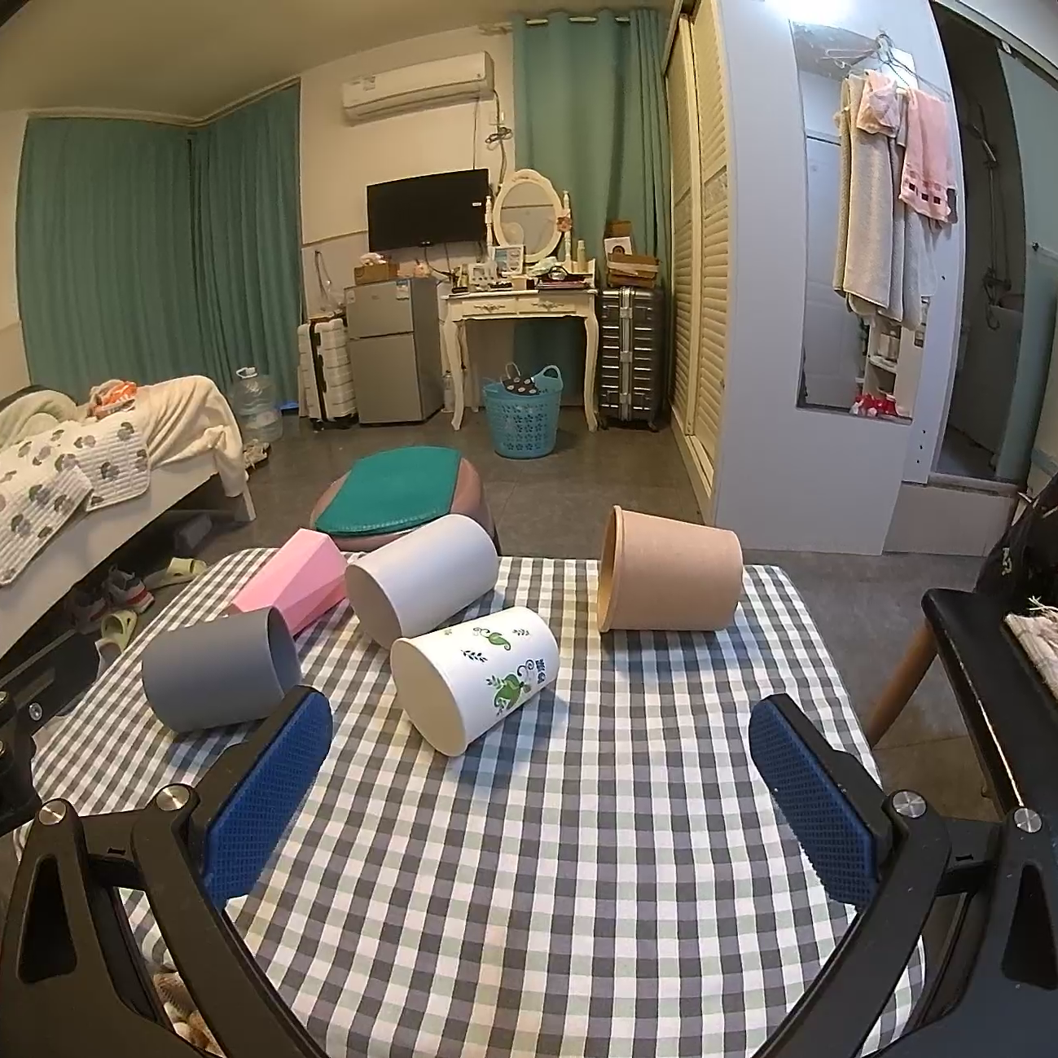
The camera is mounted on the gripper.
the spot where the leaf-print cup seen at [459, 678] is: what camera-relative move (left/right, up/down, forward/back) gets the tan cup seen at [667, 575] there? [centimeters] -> 11.9 cm to the left, then 4.7 cm down, then 6.9 cm back
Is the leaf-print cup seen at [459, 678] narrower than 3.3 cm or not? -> nope
